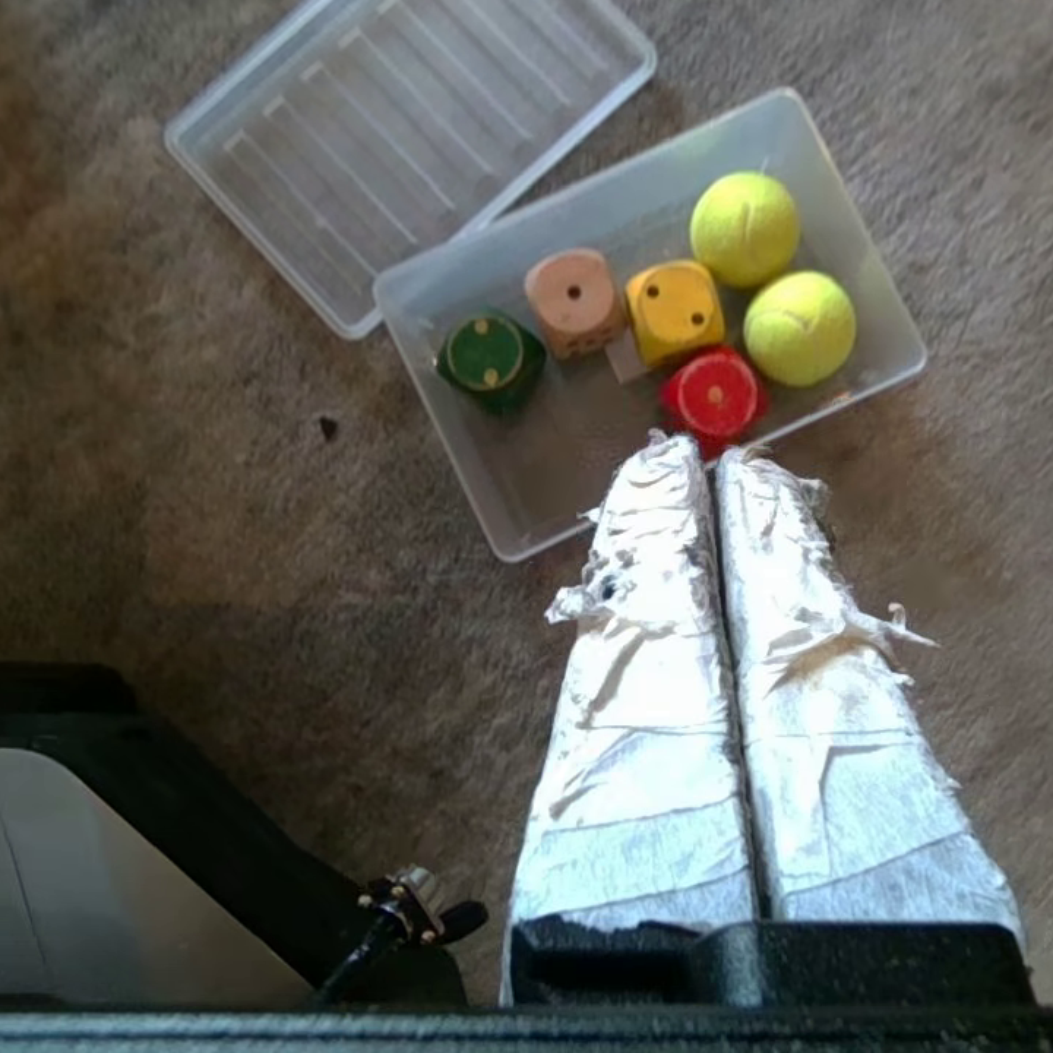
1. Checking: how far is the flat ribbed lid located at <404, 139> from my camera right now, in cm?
About 60.5 cm
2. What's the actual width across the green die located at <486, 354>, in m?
About 0.058 m
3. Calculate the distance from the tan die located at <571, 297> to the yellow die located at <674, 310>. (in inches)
About 2.4 in
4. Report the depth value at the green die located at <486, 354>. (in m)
About 0.546 m
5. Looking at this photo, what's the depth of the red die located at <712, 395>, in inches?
About 21.5 in
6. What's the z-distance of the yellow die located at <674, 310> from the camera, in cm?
About 54.7 cm
